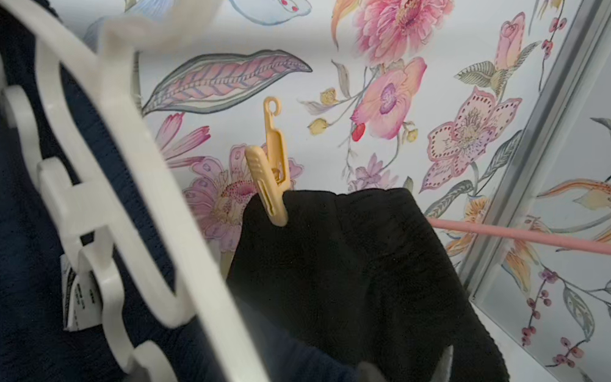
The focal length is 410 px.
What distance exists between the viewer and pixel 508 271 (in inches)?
30.82

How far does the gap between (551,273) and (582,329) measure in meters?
0.084

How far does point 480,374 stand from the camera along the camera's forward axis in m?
0.202

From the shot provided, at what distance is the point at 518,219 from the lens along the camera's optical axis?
0.742m

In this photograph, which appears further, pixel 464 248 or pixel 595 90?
pixel 464 248

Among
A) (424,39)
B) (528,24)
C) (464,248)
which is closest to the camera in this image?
(424,39)

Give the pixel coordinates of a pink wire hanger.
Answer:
(563, 245)

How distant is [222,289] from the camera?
0.271ft

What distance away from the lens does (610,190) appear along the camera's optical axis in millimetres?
630

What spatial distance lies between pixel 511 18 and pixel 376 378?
544mm

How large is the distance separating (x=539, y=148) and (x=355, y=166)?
1.110 ft

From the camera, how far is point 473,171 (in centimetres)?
66.3

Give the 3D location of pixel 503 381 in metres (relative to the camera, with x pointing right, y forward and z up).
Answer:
(0.084, 0.198, -0.076)

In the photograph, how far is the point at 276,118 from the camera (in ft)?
1.306

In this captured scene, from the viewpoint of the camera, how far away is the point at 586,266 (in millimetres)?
679

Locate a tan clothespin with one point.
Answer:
[273, 174]

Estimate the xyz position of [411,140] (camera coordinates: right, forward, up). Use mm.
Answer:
(130, 539, 62)

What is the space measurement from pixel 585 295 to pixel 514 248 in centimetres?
11.1

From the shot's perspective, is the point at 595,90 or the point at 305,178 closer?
the point at 305,178

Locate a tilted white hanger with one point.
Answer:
(157, 193)
